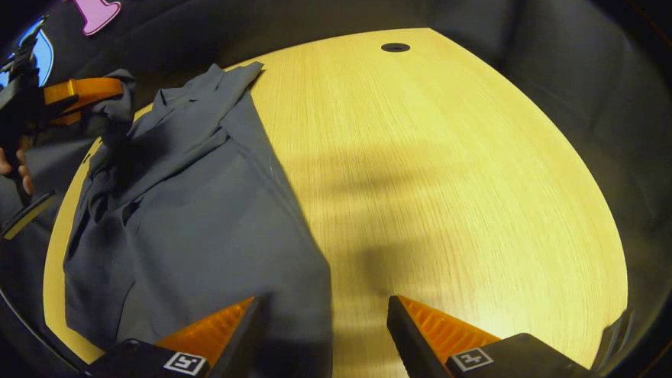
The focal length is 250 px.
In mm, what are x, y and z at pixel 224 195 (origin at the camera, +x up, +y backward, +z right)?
(-8, -250, -123)

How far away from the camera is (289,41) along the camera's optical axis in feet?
1.595

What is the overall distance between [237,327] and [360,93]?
33.3cm

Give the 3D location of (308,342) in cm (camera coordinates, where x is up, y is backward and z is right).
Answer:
(-13.0, -14.8, -1.9)

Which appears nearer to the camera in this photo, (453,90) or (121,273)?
(121,273)

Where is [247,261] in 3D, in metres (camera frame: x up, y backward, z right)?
(-0.074, -0.199, -0.079)

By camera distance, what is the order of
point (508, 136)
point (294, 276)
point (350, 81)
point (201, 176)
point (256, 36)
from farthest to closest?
point (256, 36) → point (350, 81) → point (201, 176) → point (508, 136) → point (294, 276)

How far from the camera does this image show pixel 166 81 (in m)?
0.473

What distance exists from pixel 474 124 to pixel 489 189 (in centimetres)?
10.1

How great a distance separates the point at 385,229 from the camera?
198mm

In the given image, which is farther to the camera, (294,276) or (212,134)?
(212,134)

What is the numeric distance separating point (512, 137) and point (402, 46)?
0.323 metres

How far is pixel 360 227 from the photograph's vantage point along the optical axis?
0.203m

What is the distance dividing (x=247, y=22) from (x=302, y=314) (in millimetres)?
599

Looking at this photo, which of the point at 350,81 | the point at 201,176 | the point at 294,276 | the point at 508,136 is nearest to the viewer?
the point at 294,276

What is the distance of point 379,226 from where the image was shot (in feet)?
0.656

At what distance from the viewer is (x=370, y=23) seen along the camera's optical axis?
0.461 m

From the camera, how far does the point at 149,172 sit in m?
0.296

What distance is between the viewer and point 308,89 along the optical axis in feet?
1.158

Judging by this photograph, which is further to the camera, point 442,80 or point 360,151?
point 442,80

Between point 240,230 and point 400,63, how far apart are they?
0.380 meters

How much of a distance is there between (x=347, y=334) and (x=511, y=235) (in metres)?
0.162

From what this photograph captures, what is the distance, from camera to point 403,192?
21.5cm
